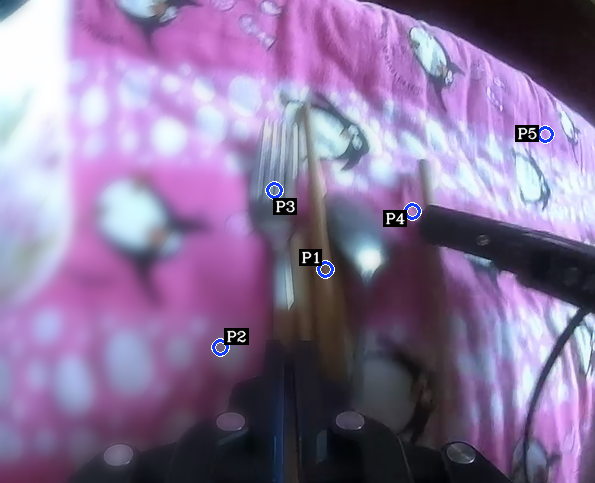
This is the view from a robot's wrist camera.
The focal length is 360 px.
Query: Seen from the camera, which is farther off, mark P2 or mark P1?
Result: mark P1
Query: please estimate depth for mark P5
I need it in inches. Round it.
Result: 11
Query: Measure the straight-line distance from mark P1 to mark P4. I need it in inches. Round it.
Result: 3
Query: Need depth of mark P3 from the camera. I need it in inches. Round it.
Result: 7
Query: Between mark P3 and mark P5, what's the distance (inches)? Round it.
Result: 11
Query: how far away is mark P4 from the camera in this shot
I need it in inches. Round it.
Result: 8
